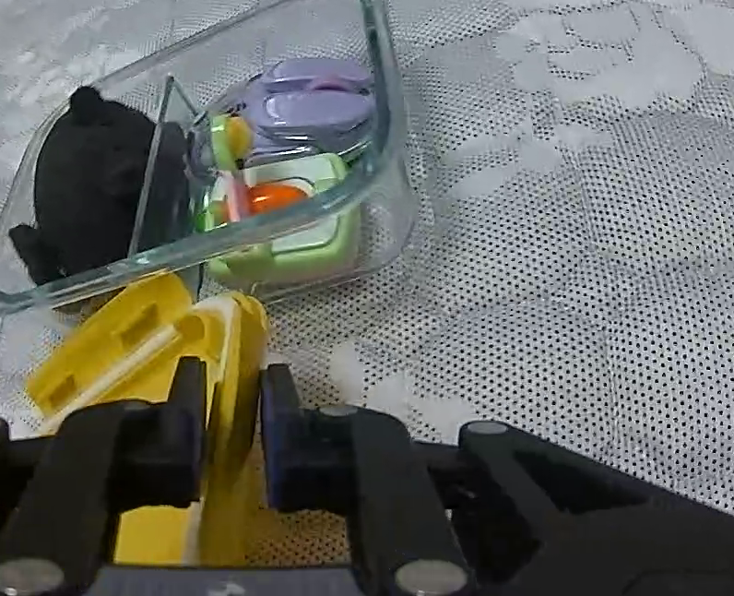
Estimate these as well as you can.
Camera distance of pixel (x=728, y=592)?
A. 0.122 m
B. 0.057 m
B
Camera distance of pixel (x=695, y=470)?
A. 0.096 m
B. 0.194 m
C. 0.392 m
B
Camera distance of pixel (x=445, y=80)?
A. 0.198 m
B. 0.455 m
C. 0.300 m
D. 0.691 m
C
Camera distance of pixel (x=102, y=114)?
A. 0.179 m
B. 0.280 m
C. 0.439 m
B
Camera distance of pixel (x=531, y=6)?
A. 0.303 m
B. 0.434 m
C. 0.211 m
A
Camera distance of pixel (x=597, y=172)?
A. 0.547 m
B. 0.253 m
B
